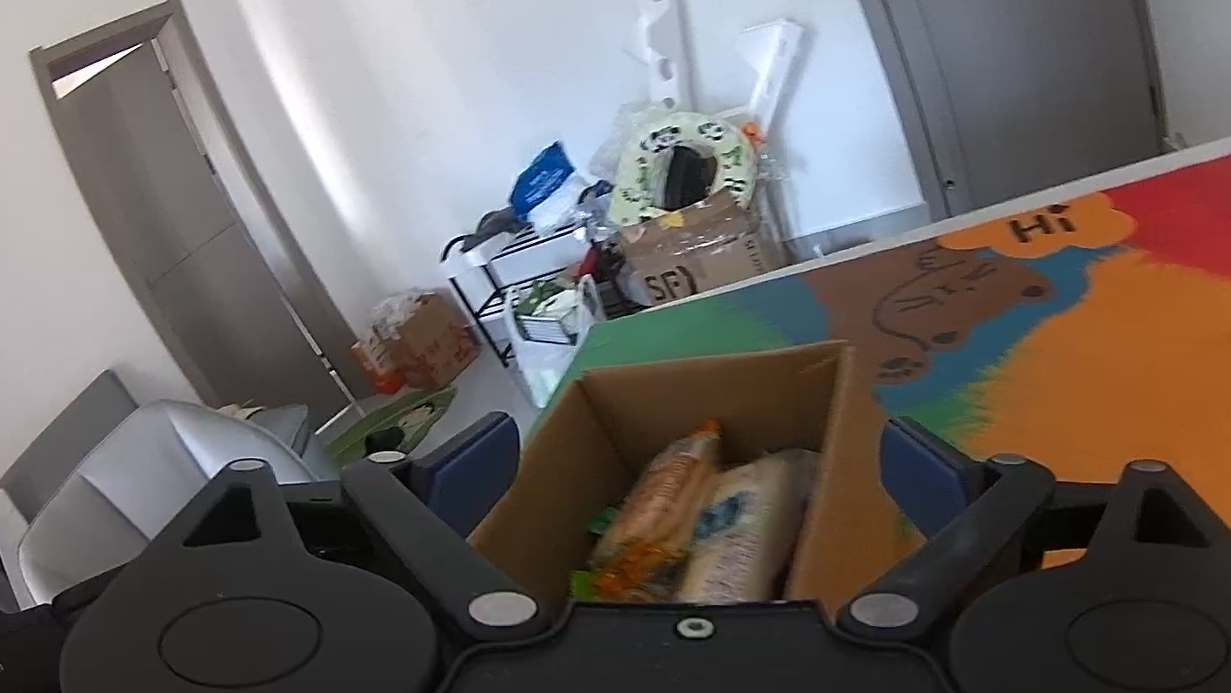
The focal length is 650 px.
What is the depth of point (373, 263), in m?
2.532
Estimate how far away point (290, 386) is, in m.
2.388
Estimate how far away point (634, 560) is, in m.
0.248
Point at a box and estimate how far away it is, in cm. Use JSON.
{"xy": [708, 245], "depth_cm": 178.5}
